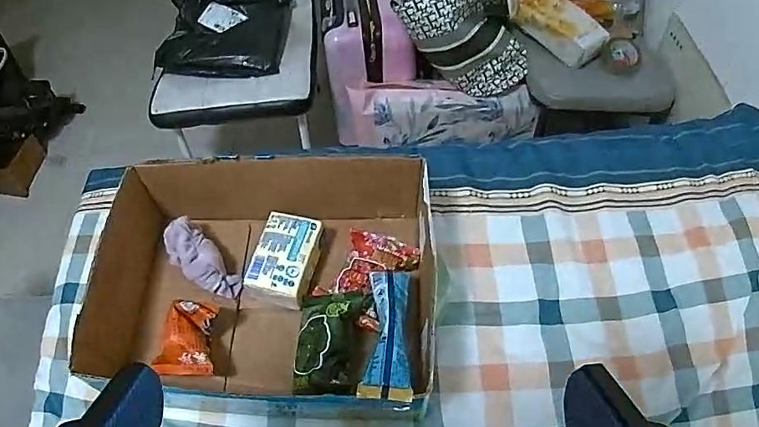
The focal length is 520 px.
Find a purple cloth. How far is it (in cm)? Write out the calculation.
Position in the image: (200, 261)
Endpoints: (166, 226), (236, 296)
Size in the image = √((236 - 166)² + (296 - 226)²) = 99 px
Actual size ≈ 11.5 cm
Depth = focal length × actual size / size in the image = 520 × 11.5 / 99 = 60.4 cm
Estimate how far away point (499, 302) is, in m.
0.551
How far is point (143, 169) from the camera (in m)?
0.560
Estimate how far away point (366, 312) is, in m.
0.518
